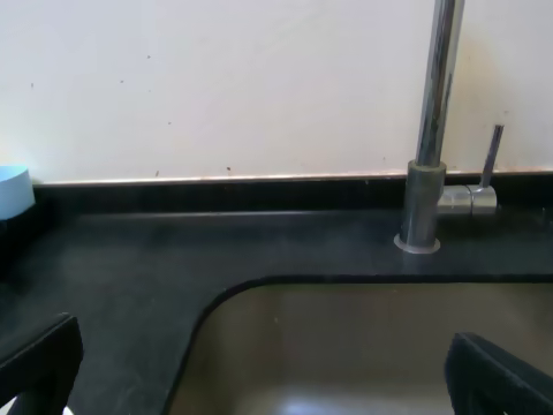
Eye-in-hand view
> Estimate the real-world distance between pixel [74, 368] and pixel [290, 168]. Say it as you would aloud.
Forty-one centimetres.
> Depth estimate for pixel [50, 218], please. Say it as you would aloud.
Fifty centimetres.
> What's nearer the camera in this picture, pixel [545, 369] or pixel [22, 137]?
Pixel [545, 369].
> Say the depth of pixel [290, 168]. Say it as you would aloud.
Forty-nine centimetres.
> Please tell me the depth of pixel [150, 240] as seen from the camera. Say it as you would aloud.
Forty-five centimetres.
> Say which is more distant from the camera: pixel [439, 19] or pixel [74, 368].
Pixel [439, 19].
